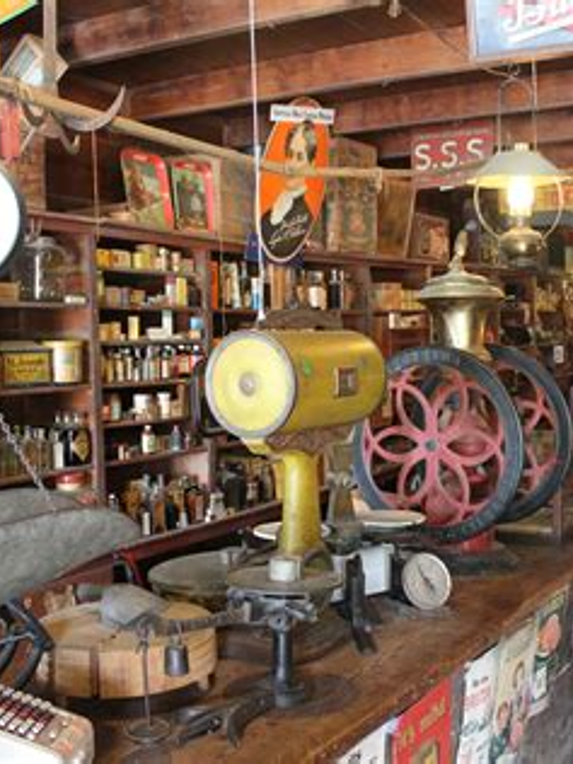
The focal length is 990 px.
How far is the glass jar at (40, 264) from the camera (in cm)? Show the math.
Edge pixels: (43, 235), (44, 302)
Actual span ≈ 29.5 cm
Apparent span = √((44 - 43)² + (302 - 235)²) = 67 px
Depth = focal length · actual span / apparent span = 990 · 29.5 / 67 = 435.9 cm
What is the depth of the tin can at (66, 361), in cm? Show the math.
Edge pixels: (63, 339), (63, 384)
Actual span ≈ 20.1 cm
Apparent span = 384 - 339 = 45 px
Depth = focal length · actual span / apparent span = 990 · 20.1 / 45 = 442.2 cm
